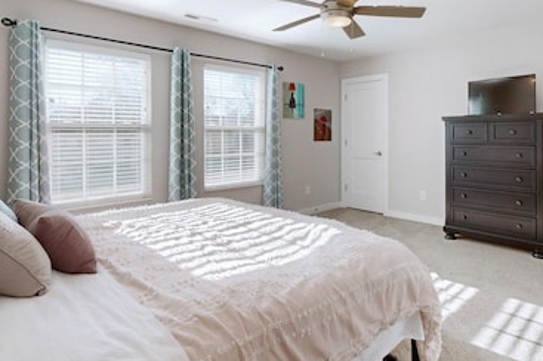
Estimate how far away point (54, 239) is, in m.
1.52
